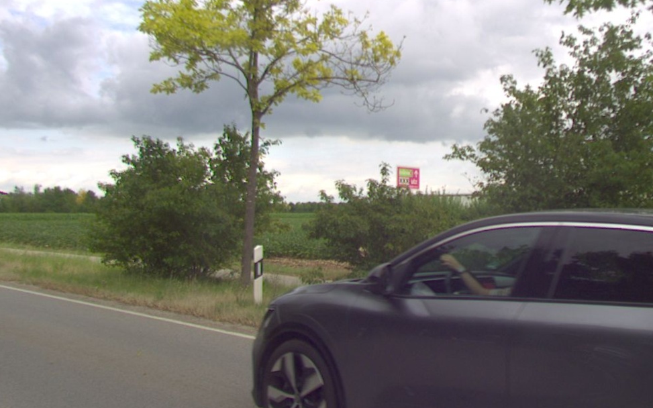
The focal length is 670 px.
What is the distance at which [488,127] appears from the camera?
831cm

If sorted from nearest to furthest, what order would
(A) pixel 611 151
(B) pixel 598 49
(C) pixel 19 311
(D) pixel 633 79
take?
(A) pixel 611 151
(D) pixel 633 79
(B) pixel 598 49
(C) pixel 19 311

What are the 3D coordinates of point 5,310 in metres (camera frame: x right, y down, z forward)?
(-5.01, 1.63, 11.42)

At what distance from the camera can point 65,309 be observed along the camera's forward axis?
11.6m

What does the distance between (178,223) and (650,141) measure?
28.4 ft

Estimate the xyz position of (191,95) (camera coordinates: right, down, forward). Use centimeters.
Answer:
(-243, -194, 1271)

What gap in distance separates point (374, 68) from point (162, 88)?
3817 mm

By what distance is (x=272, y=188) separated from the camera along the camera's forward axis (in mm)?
14320

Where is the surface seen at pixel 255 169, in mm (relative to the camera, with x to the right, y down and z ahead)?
(-1367, -670, 13490)

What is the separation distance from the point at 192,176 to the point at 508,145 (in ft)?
22.6

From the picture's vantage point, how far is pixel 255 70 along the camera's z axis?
12.4 metres

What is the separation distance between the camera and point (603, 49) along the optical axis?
841 centimetres

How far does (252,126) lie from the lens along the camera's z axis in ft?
40.7

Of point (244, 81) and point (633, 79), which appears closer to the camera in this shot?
point (633, 79)

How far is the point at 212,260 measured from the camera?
12.9 metres

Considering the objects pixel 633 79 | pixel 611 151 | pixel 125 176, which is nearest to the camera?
pixel 611 151

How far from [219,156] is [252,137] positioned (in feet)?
4.01

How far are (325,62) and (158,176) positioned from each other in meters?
3.82

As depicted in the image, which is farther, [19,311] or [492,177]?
[19,311]

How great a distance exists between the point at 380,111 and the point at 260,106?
224cm

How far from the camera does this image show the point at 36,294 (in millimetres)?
13961

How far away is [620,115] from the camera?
7823 millimetres

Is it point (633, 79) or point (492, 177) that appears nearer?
point (633, 79)
